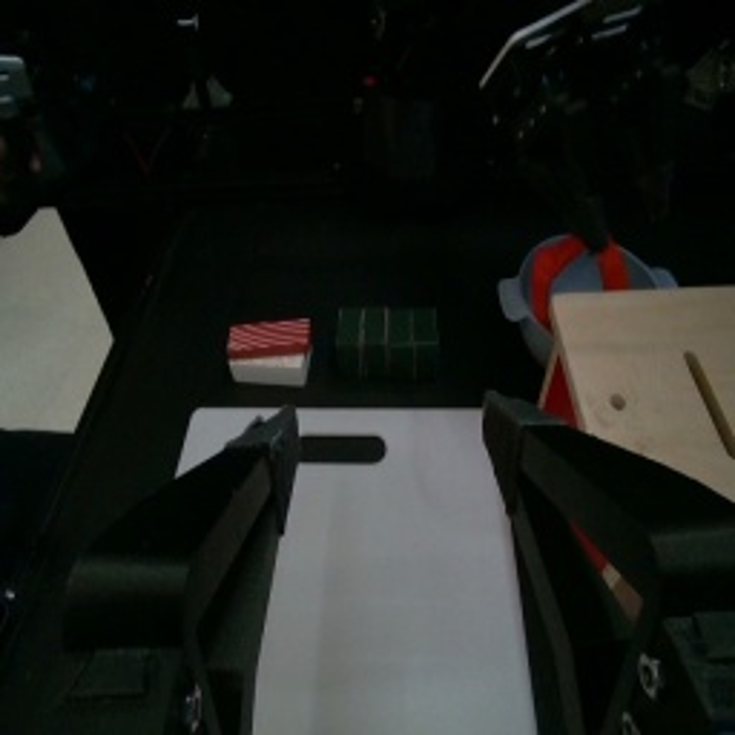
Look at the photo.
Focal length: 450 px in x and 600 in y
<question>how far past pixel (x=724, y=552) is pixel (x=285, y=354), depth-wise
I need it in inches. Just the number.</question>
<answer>13.2</answer>
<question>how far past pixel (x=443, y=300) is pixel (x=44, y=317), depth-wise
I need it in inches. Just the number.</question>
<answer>44.3</answer>
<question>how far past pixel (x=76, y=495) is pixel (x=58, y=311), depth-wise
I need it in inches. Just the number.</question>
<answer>48.2</answer>
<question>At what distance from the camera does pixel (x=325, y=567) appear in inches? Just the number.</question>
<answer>12.4</answer>
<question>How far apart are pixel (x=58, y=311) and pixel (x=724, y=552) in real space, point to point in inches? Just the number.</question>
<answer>75.2</answer>
